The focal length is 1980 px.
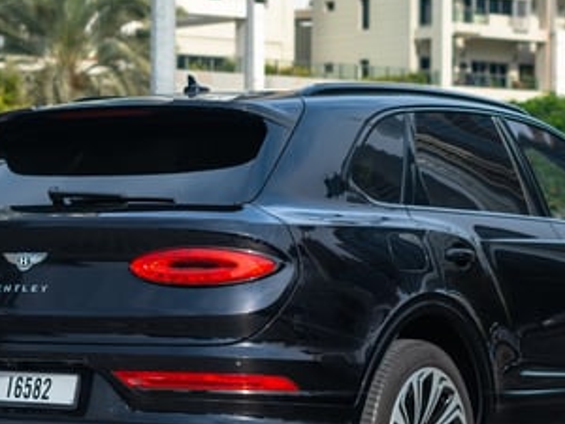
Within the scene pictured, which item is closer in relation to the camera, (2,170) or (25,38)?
(2,170)

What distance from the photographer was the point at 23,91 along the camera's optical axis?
5793 cm

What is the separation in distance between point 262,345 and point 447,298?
1057 millimetres

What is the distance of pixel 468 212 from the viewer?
7.97 meters

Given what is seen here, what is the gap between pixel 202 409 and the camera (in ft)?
22.0

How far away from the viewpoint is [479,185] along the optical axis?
27.0 feet

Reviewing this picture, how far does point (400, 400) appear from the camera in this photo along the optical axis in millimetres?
7217

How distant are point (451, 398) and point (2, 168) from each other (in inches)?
76.6

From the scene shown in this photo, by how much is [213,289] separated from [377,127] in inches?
51.3

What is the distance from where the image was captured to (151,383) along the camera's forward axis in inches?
266

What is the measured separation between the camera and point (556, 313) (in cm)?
834

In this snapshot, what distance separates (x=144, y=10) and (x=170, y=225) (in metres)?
49.0

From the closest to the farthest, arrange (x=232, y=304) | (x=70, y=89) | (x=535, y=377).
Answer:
1. (x=232, y=304)
2. (x=535, y=377)
3. (x=70, y=89)

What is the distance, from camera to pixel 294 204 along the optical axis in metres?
7.04

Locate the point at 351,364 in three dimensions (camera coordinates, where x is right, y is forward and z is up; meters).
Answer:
(0.24, 6.98, -0.54)

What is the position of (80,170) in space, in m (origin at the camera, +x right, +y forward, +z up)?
(-0.75, 7.40, 0.15)

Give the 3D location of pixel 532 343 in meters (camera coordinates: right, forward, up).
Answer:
(1.03, 8.11, -0.54)

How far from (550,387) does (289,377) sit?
1.86m

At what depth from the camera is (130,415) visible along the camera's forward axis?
6.77 metres

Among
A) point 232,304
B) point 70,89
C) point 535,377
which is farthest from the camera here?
point 70,89

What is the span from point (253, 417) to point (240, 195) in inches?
32.2

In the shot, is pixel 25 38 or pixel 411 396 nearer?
pixel 411 396

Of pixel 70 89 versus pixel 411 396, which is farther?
pixel 70 89
